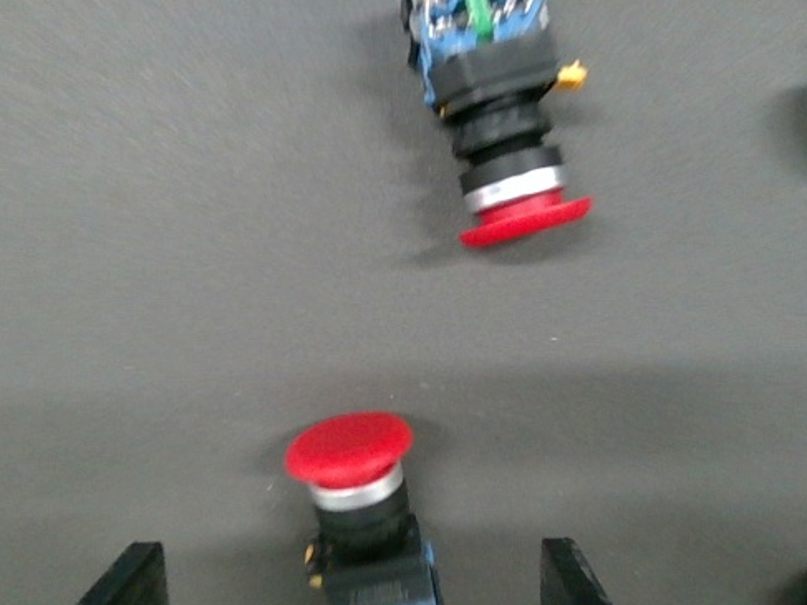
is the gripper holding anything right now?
doesn't look like it
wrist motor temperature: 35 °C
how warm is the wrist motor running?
35 °C
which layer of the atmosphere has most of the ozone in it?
the stratosphere
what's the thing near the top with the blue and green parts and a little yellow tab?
a push-button switch
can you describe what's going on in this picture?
two push buttons with red mushroom-shaped caps are lying on a plain grey surface, one near the top and one near the bottom. their caps point roughly toward each other, and both run off the edge of the view. the dark tips of a gripper show at the bottom, on either side of the lower button.
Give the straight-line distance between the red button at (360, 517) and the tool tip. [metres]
Looks like 0.027 metres.
